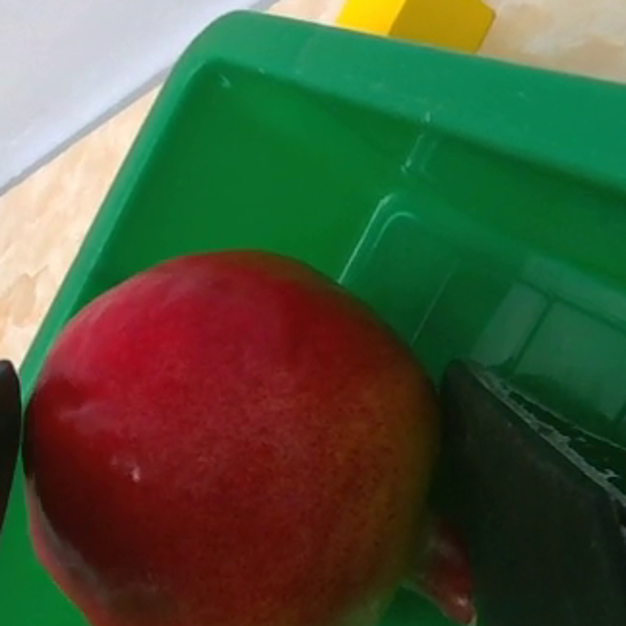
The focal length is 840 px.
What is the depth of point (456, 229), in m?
0.181
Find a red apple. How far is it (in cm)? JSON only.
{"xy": [233, 406], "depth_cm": 11.8}
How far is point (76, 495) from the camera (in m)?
0.120
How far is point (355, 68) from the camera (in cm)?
13.4
